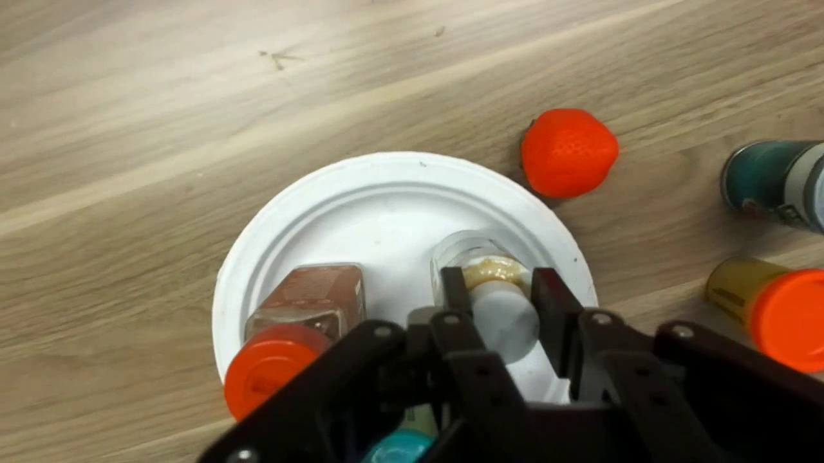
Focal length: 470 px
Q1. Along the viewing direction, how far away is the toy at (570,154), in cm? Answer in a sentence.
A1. The toy at (570,154) sits 22.2 cm from the camera.

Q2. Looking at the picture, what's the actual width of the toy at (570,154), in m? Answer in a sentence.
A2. From the image, the width of the toy at (570,154) is estimated at 0.044 m.

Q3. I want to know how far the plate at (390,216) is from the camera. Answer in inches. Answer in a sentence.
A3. The camera is separated from the plate at (390,216) by 10.6 in.

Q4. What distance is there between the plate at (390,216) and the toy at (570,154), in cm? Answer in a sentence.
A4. Measured point to point, the plate at (390,216) and the toy at (570,154) are 10.3 cm apart.

